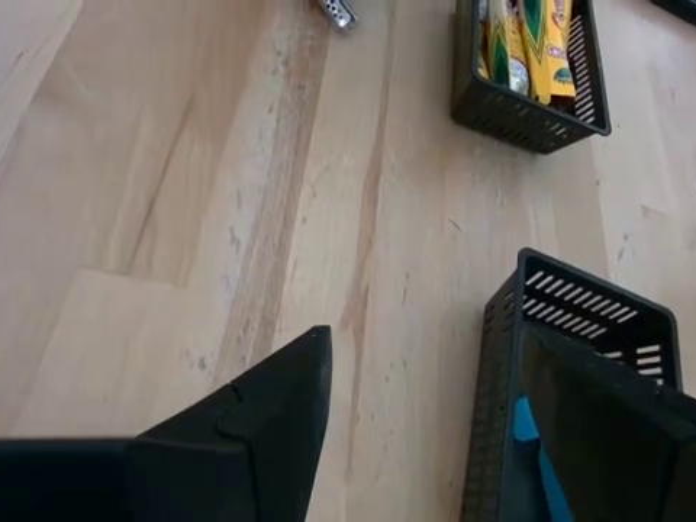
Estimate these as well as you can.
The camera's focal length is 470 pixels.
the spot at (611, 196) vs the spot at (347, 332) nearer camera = The spot at (347, 332).
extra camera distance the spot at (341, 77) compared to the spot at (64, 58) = 6.1 centimeters.
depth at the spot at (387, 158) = 30.6 centimeters.
